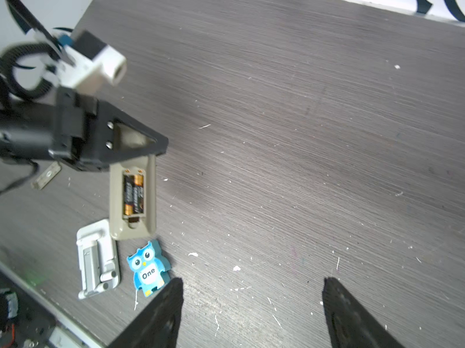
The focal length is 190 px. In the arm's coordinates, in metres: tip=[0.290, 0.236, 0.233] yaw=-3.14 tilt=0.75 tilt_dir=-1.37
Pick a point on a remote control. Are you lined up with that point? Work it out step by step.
Remote control: at (150, 199)
Going straight down, the gripper lands at: (278, 249)
Offset right in the image ≈ -0.154 m
Offset up in the image ≈ 0.063 m
Image right, in the arm's axes = (cos(yaw), sin(yaw)) = (cos(-3.14), sin(-3.14)) = (-1.000, -0.002)
Image up, in the arm's axes = (-sin(yaw), cos(yaw)) = (0.002, -1.000)
Move = offset right · image right + offset up · image up = -0.154 · (-1.000, -0.002) + 0.063 · (0.002, -1.000) = (0.154, -0.063) m
Goal = tip + move = (0.290, 0.236) + (0.154, -0.063) = (0.444, 0.173) m
Length of the move = √(0.154² + (-0.063)²) = 0.166 m
Lined up (within 0.02 m)? 0.166 ≥ 0.02, so no
